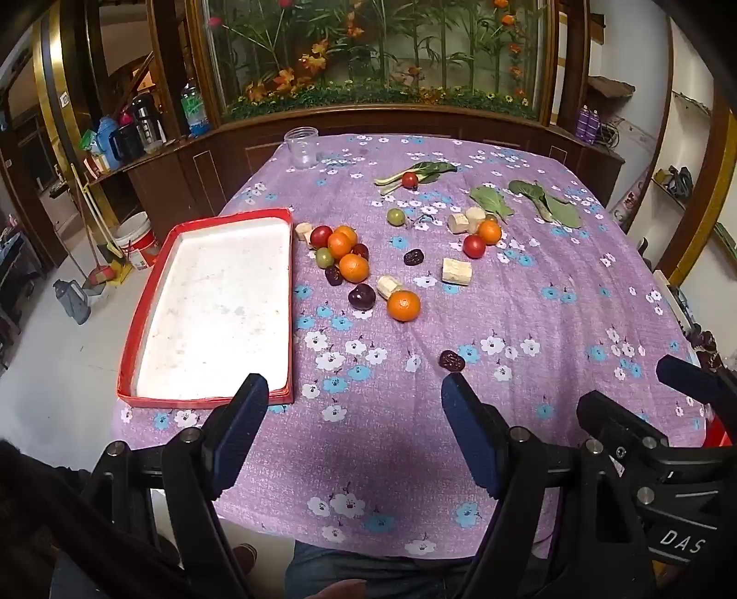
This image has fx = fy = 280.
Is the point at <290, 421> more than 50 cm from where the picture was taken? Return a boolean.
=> false
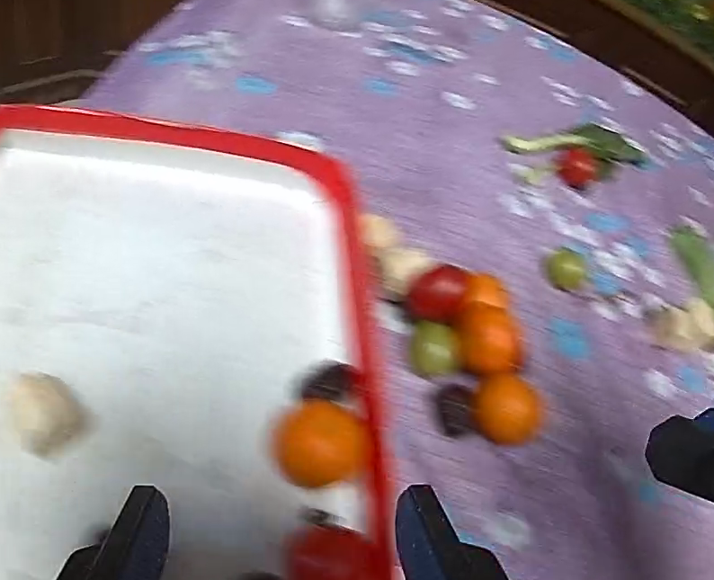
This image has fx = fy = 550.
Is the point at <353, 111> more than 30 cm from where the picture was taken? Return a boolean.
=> true
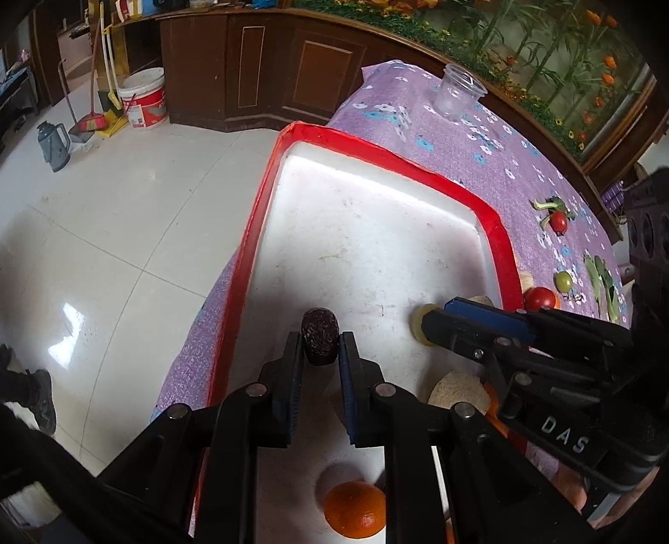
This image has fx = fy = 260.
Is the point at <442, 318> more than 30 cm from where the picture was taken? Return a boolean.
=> false
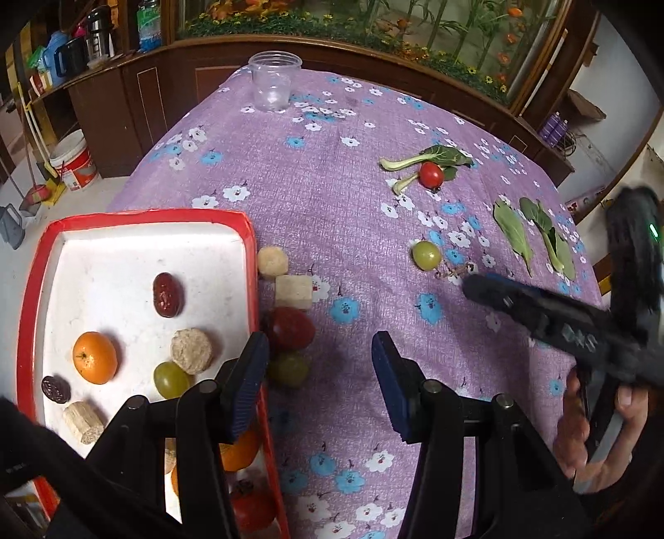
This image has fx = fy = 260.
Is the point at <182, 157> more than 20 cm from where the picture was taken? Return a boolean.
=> true
